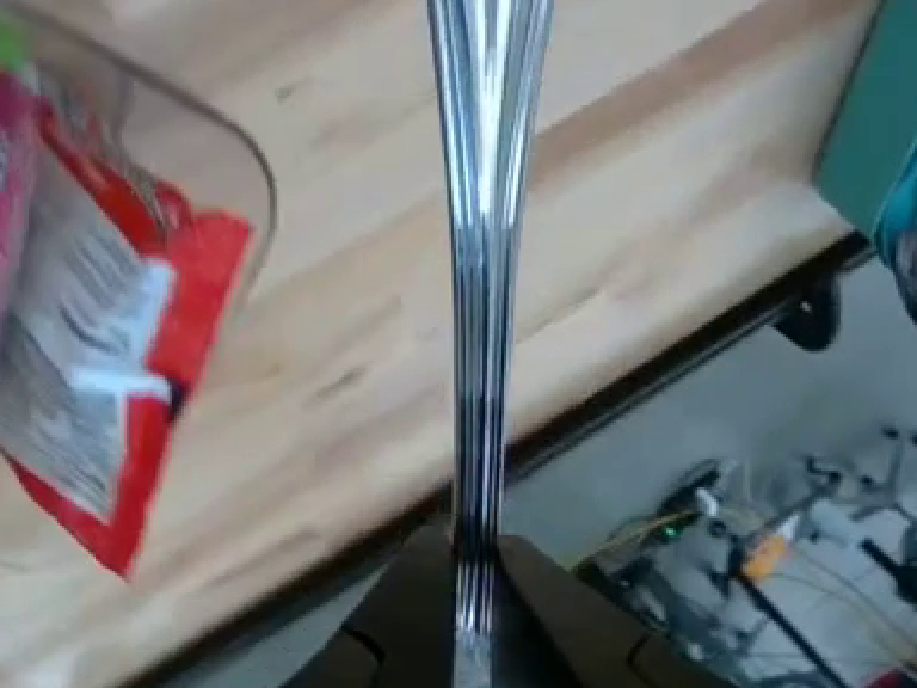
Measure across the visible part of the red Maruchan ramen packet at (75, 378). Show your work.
Real size: about 10.9 cm
Edge pixels: (31, 498), (149, 177)
Size in the image = sqrt((149 - 31)^2 + (498 - 177)^2) = 342 px
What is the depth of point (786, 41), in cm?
41.5
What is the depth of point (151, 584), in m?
0.48
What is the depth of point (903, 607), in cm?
335.9
